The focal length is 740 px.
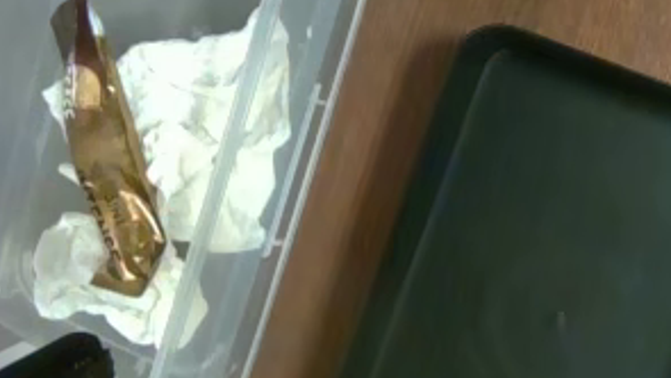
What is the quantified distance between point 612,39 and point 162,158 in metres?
0.255

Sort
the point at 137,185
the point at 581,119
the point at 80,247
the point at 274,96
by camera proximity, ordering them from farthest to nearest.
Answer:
the point at 80,247 → the point at 137,185 → the point at 274,96 → the point at 581,119

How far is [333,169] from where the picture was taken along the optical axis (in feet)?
1.408

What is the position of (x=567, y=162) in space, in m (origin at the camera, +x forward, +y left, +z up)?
(0.374, -0.121, 0.013)

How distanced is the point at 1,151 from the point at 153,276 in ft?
0.495

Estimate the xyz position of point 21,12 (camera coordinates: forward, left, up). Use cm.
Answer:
(44.5, 17.6, 10.2)

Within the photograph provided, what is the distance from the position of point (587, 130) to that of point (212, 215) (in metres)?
0.189

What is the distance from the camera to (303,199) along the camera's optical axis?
43.6cm

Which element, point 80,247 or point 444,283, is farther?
point 80,247

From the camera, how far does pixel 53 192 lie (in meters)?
0.500

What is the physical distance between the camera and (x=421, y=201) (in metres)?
0.407

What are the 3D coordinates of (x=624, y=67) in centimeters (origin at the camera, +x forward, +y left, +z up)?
(36.4, -15.1, 6.3)

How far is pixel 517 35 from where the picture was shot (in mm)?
355

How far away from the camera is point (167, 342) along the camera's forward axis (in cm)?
35.5

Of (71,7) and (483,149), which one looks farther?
(71,7)

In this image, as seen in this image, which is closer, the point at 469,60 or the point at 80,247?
the point at 469,60

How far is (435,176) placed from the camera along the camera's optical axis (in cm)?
40.2

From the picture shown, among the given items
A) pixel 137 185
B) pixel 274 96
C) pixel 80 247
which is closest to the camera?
pixel 274 96

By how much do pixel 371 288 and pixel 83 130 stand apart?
0.179 metres

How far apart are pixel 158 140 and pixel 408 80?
145 millimetres

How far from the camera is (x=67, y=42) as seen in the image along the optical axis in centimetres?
43.9

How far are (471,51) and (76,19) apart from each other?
0.225 metres

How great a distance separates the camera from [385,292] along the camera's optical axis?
1.389 ft
